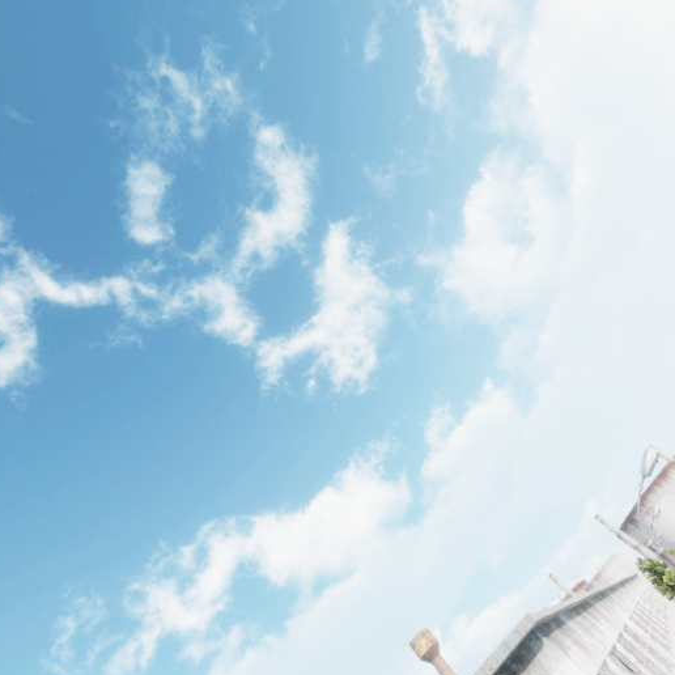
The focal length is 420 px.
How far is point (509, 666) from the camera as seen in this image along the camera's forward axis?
476 inches

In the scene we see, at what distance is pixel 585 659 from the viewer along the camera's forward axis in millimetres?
12579

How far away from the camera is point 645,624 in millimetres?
25932

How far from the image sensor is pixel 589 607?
1982 cm

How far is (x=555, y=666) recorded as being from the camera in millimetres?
11446

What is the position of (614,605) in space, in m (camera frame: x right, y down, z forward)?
(18.28, 17.56, 25.02)

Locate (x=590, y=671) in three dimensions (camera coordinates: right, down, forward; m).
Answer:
(8.05, 10.54, 11.92)

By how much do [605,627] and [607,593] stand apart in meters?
12.5

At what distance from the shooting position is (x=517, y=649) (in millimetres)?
12169

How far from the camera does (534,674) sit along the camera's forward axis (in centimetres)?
1166

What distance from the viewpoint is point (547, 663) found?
11.6 meters

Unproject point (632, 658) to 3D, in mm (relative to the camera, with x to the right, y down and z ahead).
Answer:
(12918, 13972, 16372)

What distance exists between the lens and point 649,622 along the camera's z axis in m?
28.6
